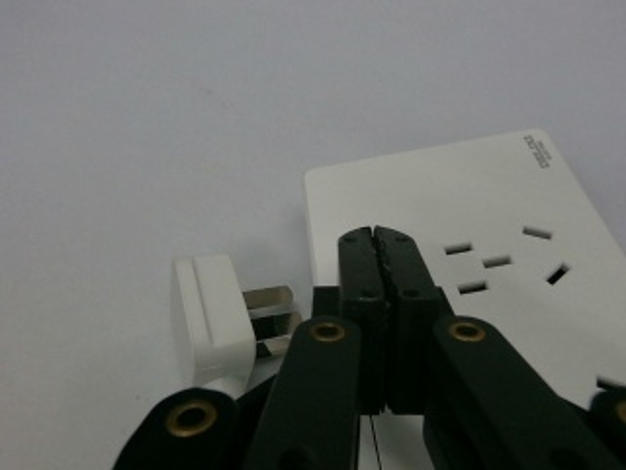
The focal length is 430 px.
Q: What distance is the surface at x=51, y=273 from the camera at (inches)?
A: 6.7in
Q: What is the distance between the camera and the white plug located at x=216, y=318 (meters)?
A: 0.109m
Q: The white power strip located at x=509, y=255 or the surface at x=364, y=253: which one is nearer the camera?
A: the surface at x=364, y=253
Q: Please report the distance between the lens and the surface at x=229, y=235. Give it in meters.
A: 0.167m
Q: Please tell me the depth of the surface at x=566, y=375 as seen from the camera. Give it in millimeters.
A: 97mm
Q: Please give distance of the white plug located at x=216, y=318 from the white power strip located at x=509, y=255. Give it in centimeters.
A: 8.2cm
